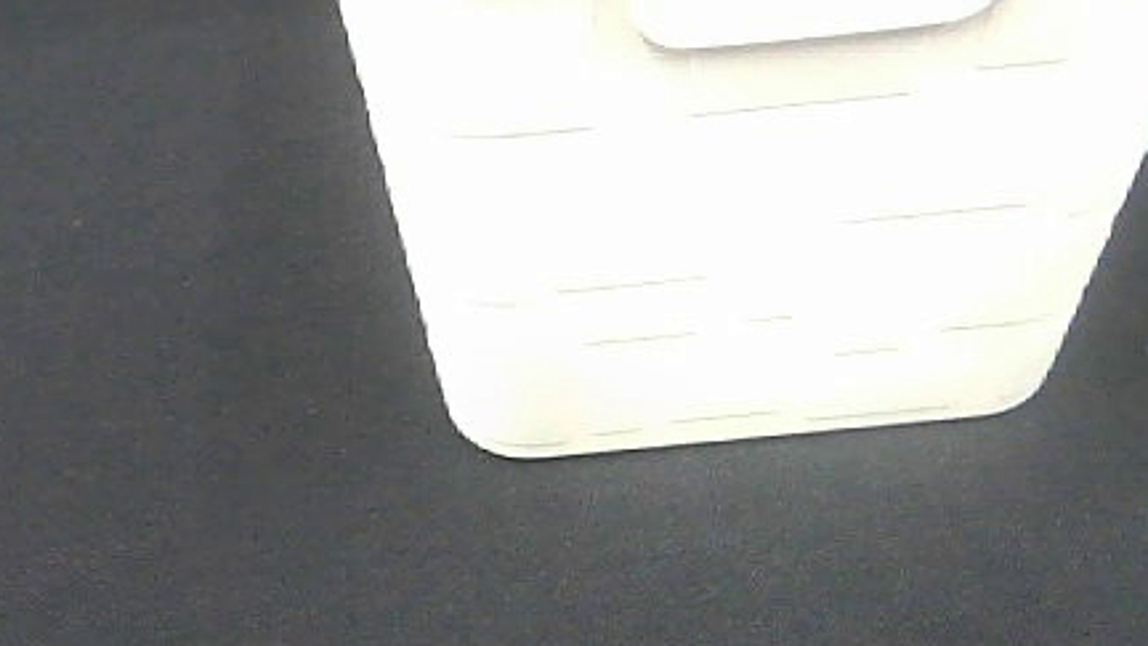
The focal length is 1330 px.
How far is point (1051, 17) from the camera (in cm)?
32.8
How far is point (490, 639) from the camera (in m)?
0.42
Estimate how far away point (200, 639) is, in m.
0.42
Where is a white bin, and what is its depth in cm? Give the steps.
Position in the image: (750, 184)
Edge pixels: (389, 195), (1125, 195)
Size in the image = 1125 - 389 = 736 px
Actual size ~ 21.0 cm
Depth = focal length * actual size / size in the image = 1330 * 21.0 / 736 = 37.9 cm
